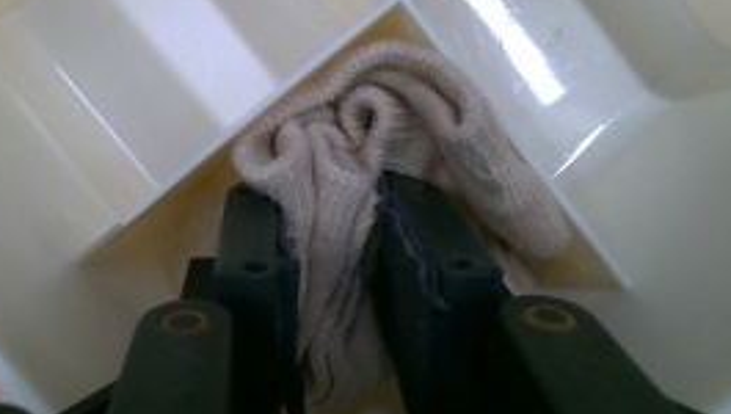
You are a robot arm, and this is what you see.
Question: How far back from the lens is pixel (641, 117)?
A) 14.4cm B) 36.5cm C) 22.9cm D) 58.0cm
Answer: A)

Question: Is pixel (677, 81) in excess of 30cm from the lens?
A) Yes B) No
Answer: B)

Question: Need depth of pixel (42, 73) from the camera.
A) 46.8cm B) 24.2cm C) 12.5cm D) 90.4cm
Answer: C)

Question: Quick one: depth of pixel (456, 368)?
A) 1.8cm B) 7.5cm C) 3.7cm
Answer: B)

Question: Distance of pixel (73, 109) from the lens?
A) 97.5cm B) 12.8cm C) 25.2cm D) 49.6cm
Answer: B)

Question: Say the depth of pixel (677, 20).
A) 14.2cm B) 37.3cm C) 23.0cm
Answer: A)

Question: Tell me how far it is between pixel (677, 81) and pixel (456, 368).
A) 6.4cm B) 16.1cm C) 10.1cm D) 4.1cm
Answer: C)

Question: Checking: how far is pixel (580, 75) from my camera right now?
A) 21.5cm B) 14.3cm
Answer: B)

